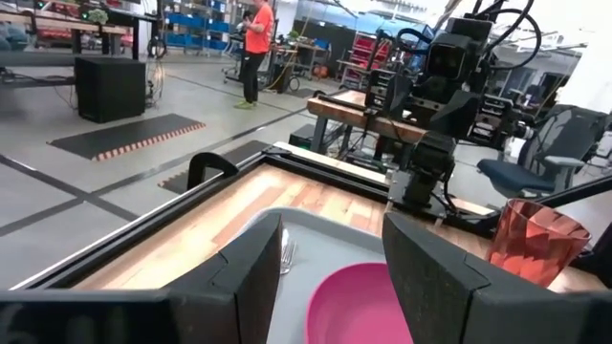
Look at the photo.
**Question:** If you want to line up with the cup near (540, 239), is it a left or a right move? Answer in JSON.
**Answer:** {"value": "right"}

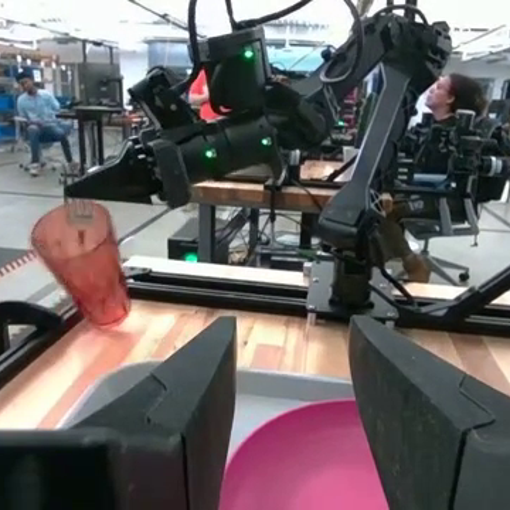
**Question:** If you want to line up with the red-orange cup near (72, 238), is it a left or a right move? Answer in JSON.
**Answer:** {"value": "left"}

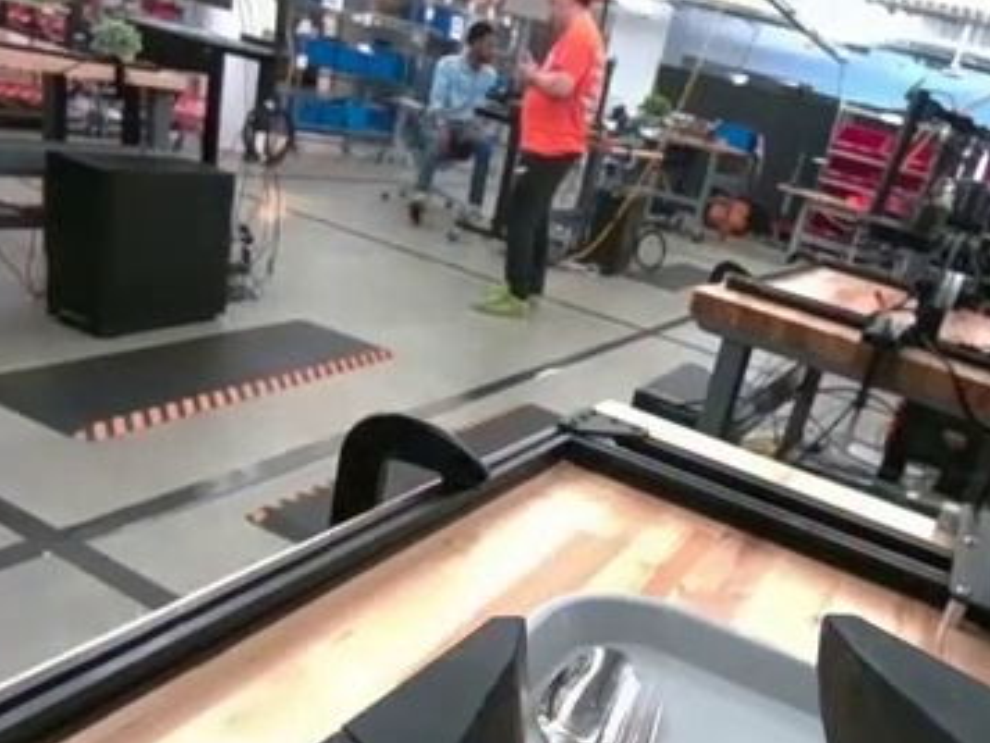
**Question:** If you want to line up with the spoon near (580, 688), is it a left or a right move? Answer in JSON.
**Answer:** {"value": "left"}

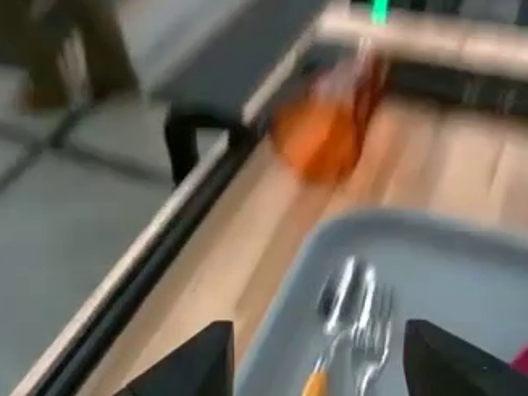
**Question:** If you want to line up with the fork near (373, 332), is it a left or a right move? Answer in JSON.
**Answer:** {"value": "right"}

